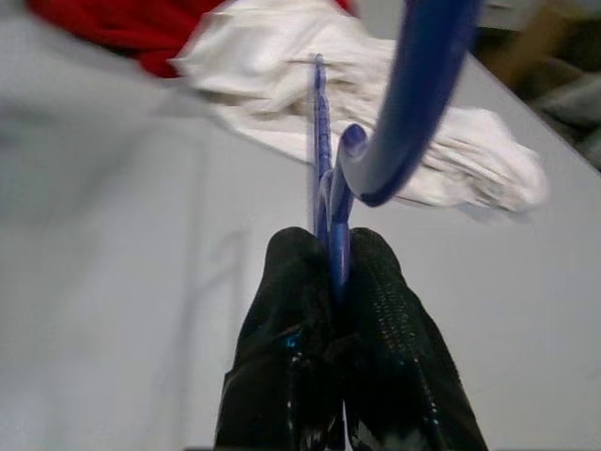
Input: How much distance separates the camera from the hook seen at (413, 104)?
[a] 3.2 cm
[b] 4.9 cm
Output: [b] 4.9 cm
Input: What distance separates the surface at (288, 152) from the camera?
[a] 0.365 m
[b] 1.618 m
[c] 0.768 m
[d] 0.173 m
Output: [a] 0.365 m
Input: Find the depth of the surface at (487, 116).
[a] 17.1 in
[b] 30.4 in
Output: [a] 17.1 in
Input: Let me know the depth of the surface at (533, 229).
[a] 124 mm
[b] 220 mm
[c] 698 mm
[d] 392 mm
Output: [d] 392 mm
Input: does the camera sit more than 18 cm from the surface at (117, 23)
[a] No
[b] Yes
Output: [b] Yes
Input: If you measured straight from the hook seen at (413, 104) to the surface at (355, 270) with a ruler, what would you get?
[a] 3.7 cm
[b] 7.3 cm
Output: [a] 3.7 cm
